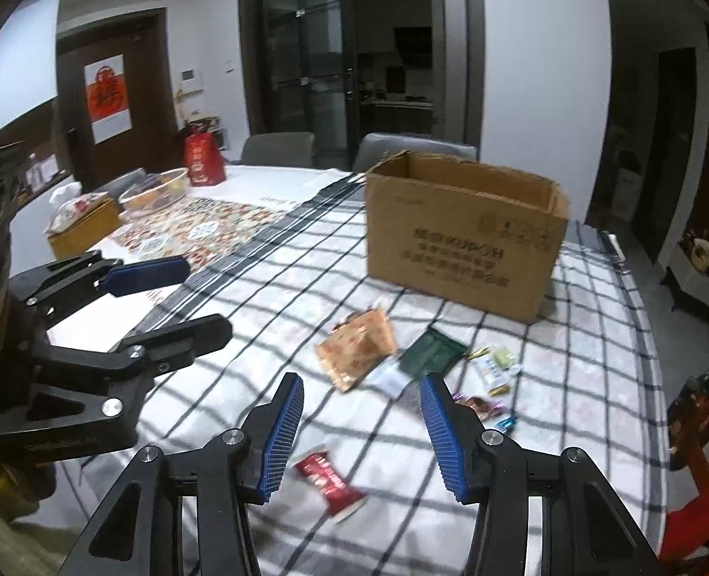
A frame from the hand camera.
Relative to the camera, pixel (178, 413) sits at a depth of 25.7 centimeters.
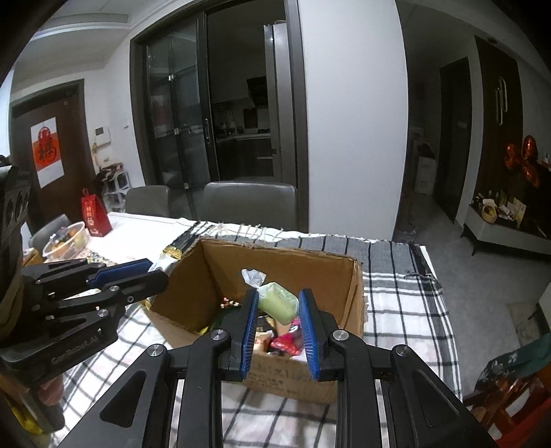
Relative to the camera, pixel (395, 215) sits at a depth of 121.7 centimeters.
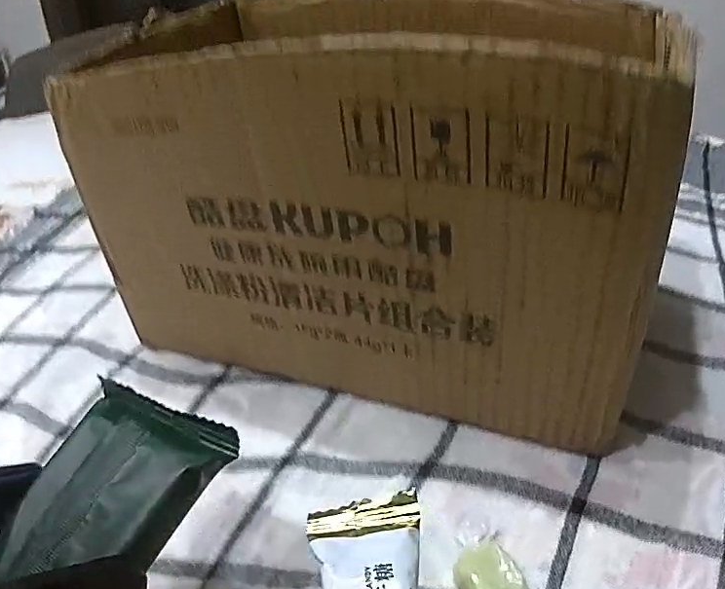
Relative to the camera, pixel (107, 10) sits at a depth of 175.6 centimeters.
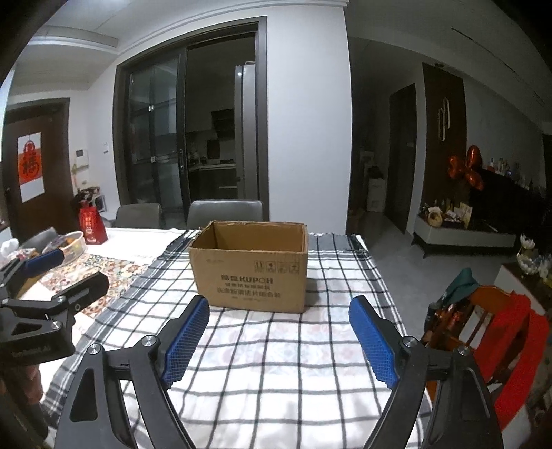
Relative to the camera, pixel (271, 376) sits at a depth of 29.3 centimeters.
